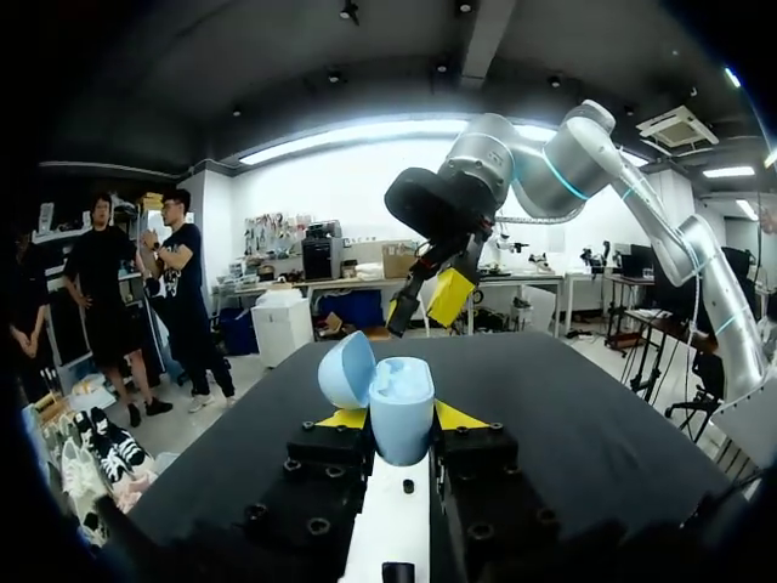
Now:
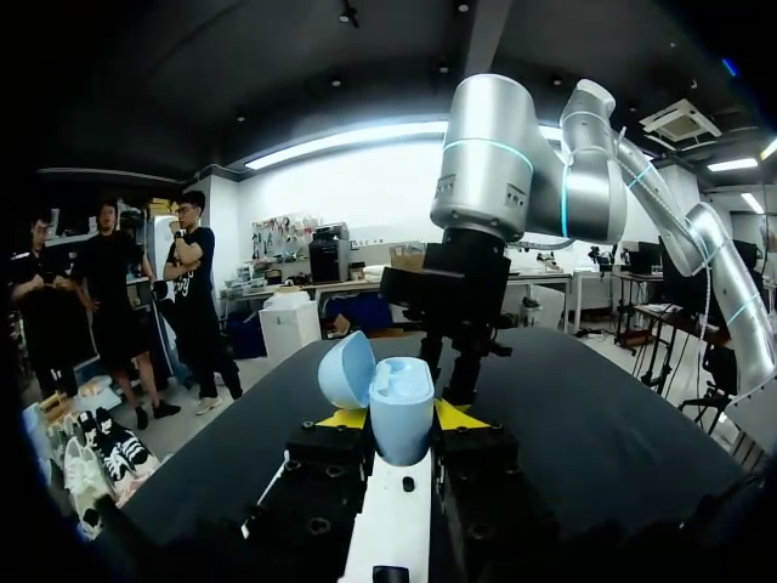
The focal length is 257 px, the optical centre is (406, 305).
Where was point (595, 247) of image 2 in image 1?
[587, 249]
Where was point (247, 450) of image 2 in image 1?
[250, 454]
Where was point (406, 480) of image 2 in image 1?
[406, 482]
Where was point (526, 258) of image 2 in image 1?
[518, 258]
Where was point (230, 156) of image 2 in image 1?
[224, 150]
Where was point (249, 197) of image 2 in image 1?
[243, 192]
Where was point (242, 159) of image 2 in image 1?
[236, 154]
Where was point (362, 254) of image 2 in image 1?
[354, 252]
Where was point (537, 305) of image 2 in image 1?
[528, 305]
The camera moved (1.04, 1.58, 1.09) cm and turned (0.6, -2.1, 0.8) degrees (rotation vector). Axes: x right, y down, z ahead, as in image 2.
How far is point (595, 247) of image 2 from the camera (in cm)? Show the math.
Match in image 1: (587, 249)
Lens distortion: too large to triangulate
Depth by eye ≈ 231.9 cm
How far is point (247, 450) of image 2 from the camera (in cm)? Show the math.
Match in image 1: (250, 454)
Lens distortion: too large to triangulate
Depth by eye ≈ 24.1 cm
